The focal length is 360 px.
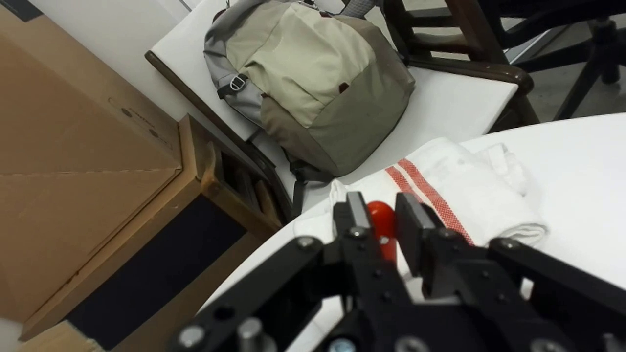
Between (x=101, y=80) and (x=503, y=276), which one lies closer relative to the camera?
(x=503, y=276)

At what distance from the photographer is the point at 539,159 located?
32.1cm

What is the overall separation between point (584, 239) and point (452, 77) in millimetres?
504

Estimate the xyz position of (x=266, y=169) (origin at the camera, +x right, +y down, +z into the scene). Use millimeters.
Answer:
(-114, -16, 894)

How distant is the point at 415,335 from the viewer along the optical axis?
0.075 meters

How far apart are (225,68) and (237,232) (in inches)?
15.07

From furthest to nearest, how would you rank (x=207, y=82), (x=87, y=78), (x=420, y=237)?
1. (x=207, y=82)
2. (x=87, y=78)
3. (x=420, y=237)

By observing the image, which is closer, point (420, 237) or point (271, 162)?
point (420, 237)

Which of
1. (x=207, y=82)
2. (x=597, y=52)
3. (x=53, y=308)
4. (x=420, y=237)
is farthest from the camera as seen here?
(x=597, y=52)

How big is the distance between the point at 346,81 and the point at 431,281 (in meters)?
0.577

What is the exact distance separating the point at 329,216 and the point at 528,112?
0.531 meters

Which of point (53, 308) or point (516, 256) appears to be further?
point (53, 308)

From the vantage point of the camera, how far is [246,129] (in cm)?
95.4

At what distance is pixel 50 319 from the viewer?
2.435 ft

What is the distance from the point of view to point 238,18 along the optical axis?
0.848 meters

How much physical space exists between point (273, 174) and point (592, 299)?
31.60 inches

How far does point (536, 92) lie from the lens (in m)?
1.275

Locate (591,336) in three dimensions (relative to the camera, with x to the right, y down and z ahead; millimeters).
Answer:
(77, 44, 99)

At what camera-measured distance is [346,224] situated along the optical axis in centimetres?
14.0

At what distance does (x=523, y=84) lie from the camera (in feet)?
1.903

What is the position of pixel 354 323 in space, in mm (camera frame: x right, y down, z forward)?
(11, 37, 90)

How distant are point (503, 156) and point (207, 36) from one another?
754mm

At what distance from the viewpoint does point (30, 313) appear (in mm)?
780
